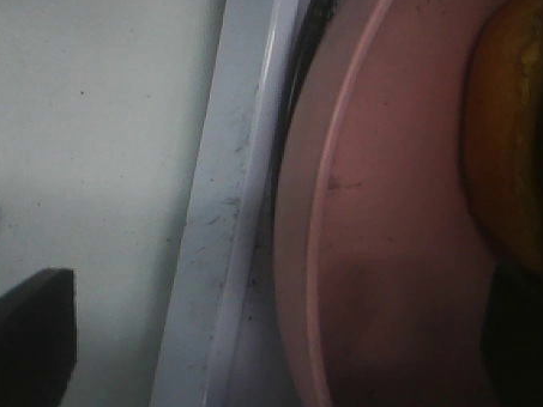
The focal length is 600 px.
Query: What's the z-distance of point column 337, row 347 from the camera, in metres? No need to be exact.
Result: 0.19m
Query: Figure out whether point column 254, row 50 or point column 464, row 55 is nearer the camera.
Result: point column 254, row 50
Query: Tell me if point column 273, row 68 is beyond 0.094m from the camera.
Result: yes
Query: From the camera, how far is point column 392, row 105, in metres? No need to be exact.
Result: 0.19m
